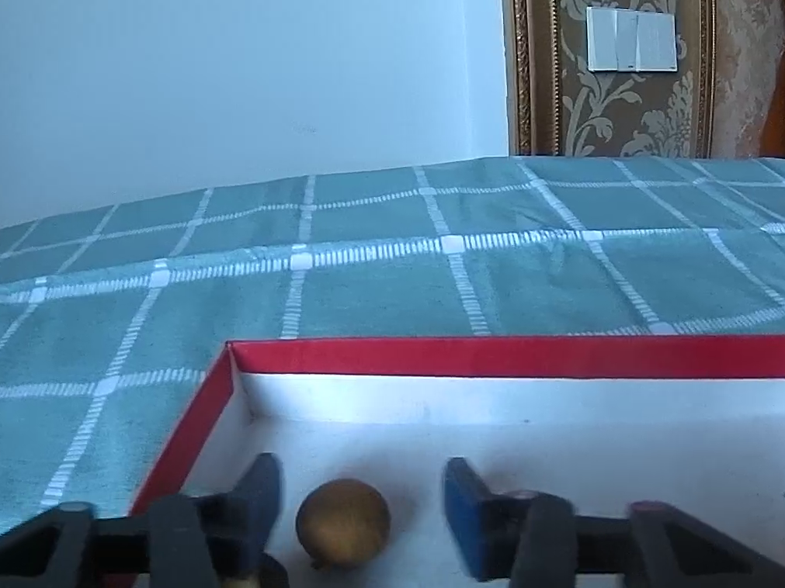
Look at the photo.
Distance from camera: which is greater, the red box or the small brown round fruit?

the red box

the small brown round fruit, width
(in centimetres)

2.7 centimeters

